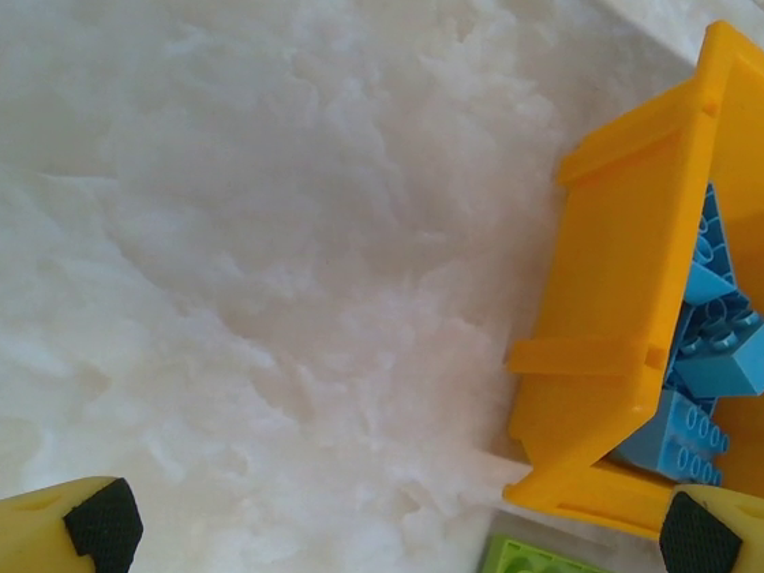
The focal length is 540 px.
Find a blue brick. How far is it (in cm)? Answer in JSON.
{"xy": [677, 445], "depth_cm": 20.4}
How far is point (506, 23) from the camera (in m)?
0.250
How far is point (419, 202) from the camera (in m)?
0.224
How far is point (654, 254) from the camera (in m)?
0.173
